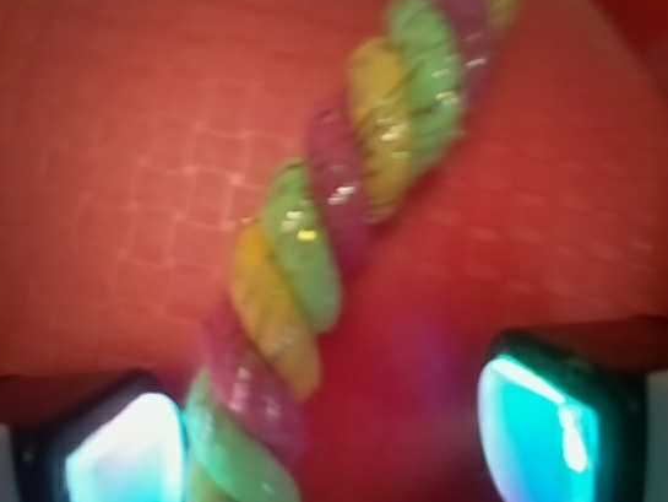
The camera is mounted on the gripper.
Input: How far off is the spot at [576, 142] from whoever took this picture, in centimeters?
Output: Roughly 8.2 centimeters
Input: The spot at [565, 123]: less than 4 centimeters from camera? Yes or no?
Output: No
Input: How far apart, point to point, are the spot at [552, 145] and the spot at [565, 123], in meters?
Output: Roughly 0.006 meters
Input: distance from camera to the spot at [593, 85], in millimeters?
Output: Roughly 82 millimeters
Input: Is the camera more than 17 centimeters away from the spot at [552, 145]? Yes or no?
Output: No
